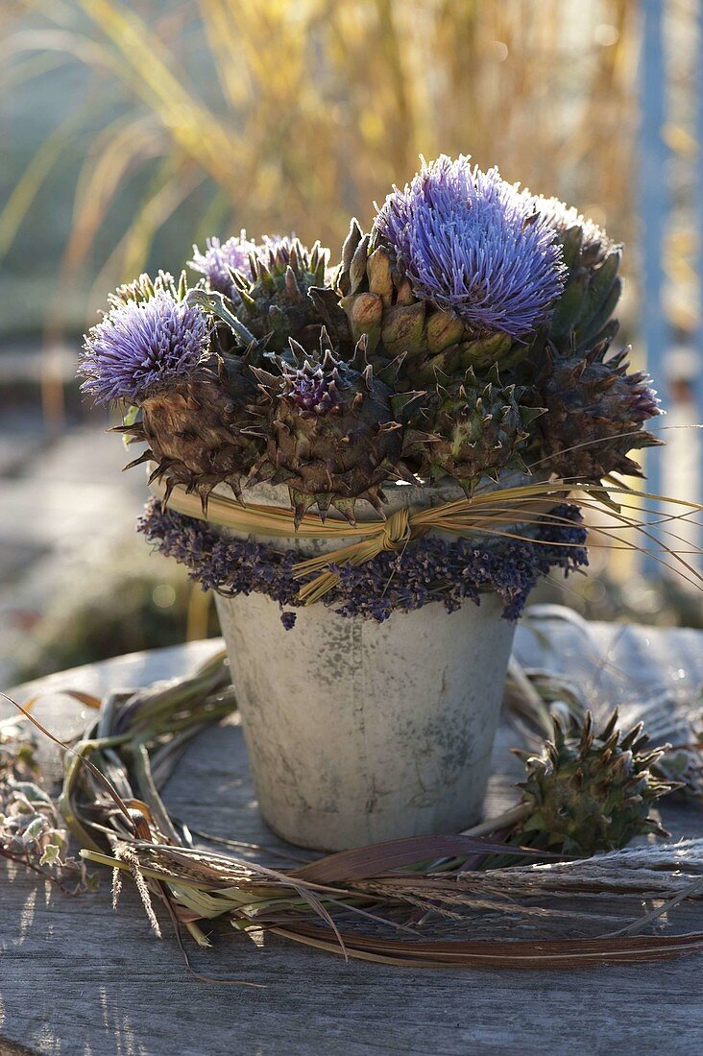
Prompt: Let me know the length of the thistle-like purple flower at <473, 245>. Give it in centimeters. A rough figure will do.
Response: 8 cm.

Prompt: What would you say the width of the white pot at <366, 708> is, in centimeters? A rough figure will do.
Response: 18 cm.

